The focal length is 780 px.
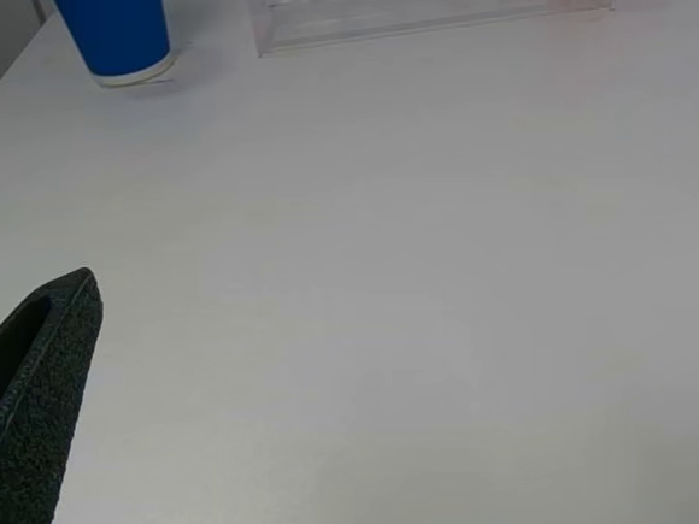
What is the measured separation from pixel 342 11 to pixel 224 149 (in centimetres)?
17.1

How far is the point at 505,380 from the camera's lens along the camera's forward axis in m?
0.279

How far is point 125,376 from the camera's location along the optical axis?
0.310m

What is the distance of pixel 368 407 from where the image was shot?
27.9 centimetres

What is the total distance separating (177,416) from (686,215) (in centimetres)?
23.0

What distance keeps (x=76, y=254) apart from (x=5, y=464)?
31.4 centimetres

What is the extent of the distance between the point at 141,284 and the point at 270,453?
124 millimetres

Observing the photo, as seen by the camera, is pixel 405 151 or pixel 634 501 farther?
pixel 405 151

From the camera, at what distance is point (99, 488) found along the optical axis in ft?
0.876

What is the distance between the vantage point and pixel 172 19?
2.096 ft

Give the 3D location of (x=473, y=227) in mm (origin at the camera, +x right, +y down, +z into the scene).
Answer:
(56, -15, 355)

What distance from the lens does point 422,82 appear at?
1.572 feet

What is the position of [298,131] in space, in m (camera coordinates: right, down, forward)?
(-0.029, -0.074, 0.451)

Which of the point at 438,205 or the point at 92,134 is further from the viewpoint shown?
the point at 92,134

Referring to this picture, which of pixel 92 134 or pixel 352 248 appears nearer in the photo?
pixel 352 248

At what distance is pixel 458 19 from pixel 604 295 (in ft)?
0.980

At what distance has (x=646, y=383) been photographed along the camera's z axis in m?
0.269

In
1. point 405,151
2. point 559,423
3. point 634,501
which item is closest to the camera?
point 634,501

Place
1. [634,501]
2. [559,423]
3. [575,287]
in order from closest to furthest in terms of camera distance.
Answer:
[634,501] < [559,423] < [575,287]

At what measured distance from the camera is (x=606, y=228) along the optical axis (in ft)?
1.118

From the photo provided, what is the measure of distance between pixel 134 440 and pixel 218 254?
110 mm

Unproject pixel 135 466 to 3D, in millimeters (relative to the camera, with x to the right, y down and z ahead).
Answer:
(-76, 73, 272)

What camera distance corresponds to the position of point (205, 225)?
0.386m
